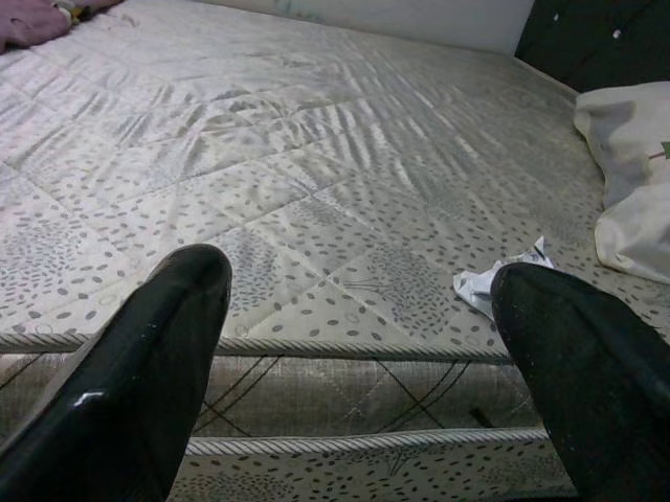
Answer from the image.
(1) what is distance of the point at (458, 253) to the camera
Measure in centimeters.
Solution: 41.4cm.
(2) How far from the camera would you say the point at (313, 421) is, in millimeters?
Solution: 292mm.
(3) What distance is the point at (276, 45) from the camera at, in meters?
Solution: 0.980m.
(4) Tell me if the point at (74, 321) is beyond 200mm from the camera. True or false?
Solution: True.
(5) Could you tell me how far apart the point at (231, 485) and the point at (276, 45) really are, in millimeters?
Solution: 928mm.
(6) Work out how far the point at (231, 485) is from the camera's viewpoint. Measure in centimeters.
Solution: 32.2cm.
